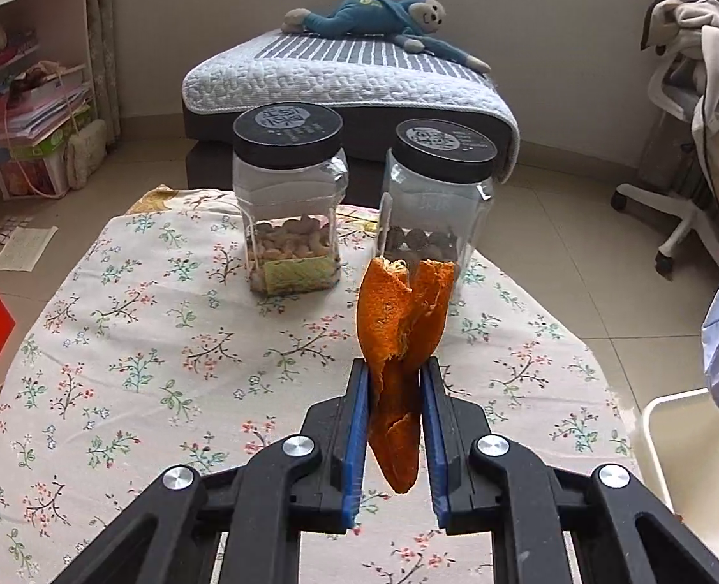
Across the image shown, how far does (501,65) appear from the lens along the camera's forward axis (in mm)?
1002

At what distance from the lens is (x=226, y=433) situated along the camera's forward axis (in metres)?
0.284

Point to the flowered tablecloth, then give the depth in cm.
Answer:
(148, 364), 31.7 cm

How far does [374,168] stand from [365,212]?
0.609ft

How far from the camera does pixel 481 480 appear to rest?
0.233ft

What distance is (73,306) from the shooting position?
0.349 m

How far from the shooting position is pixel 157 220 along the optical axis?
0.434 metres

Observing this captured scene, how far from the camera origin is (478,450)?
2.93 inches

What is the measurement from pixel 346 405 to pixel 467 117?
55.0cm

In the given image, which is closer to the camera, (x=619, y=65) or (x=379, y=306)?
(x=379, y=306)

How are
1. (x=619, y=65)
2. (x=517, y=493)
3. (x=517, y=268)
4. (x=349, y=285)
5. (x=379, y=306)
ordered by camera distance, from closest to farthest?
(x=517, y=493) < (x=379, y=306) < (x=349, y=285) < (x=517, y=268) < (x=619, y=65)

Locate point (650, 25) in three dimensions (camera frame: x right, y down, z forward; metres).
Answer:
(0.778, -0.732, 0.664)

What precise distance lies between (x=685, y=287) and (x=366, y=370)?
1.204 metres

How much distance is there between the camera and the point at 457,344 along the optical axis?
362 mm

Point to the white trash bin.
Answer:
(716,479)

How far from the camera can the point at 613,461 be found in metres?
0.275

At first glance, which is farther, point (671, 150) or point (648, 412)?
point (671, 150)

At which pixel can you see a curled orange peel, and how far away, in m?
(402,338), 0.110 m

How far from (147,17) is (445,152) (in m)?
1.179

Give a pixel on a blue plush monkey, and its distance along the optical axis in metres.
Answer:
[378,16], 0.709 metres

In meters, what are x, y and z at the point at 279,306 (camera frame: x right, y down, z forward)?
(-0.078, 0.015, 0.376)
